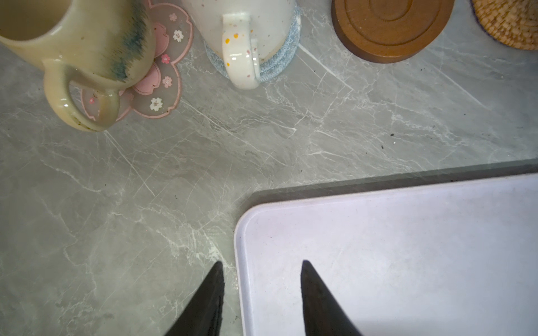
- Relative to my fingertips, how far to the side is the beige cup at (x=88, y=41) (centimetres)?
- Probably 12.2 cm left.
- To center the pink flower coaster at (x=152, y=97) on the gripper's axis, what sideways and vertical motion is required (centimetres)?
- Move 12.0 cm left and 5.6 cm up.
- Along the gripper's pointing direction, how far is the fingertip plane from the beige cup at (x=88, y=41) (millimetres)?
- Estimated 97 mm.
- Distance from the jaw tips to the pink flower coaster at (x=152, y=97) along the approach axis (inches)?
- Estimated 6.3 in.
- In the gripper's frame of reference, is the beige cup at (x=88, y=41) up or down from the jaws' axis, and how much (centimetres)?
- It's 10.1 cm up in the gripper's frame.
